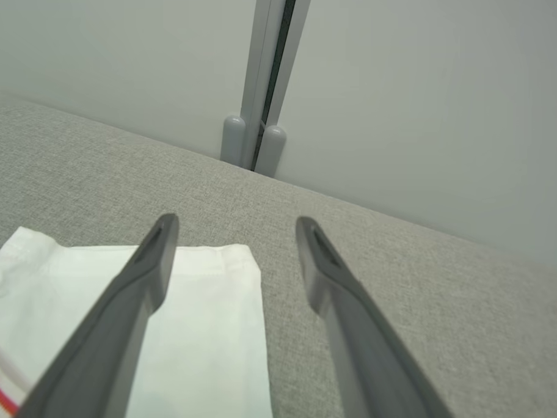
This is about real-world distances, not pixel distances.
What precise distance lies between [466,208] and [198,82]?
1.566ft

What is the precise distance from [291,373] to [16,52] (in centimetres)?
70.9

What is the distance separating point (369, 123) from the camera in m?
0.453

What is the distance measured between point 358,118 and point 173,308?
39.4 centimetres

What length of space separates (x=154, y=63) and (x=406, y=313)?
1.570 feet

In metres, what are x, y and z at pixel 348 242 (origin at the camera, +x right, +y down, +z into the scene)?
(0.047, 0.023, 0.214)

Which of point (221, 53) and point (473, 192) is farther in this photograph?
point (473, 192)

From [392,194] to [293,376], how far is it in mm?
447

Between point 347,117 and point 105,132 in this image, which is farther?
point 347,117

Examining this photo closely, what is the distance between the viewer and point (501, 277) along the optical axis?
0.233 m

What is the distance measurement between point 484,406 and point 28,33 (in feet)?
2.414

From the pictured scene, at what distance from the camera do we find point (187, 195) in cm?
19.9

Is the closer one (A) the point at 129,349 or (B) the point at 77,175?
(A) the point at 129,349

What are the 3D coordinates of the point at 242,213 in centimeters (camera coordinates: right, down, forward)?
(-2.5, 0.3, 20.3)

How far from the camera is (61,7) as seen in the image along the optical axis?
0.409m

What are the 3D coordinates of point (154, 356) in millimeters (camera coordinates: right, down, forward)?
(-55, 66, 126)

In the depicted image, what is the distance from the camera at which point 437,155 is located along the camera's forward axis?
1.524 feet

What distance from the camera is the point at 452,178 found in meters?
0.485

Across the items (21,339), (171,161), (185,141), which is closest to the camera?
(21,339)

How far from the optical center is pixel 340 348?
0.239 ft

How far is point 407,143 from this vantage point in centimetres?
46.1

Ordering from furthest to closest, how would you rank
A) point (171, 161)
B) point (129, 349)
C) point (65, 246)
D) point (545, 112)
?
point (545, 112)
point (171, 161)
point (65, 246)
point (129, 349)

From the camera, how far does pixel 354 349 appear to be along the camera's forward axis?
0.068m
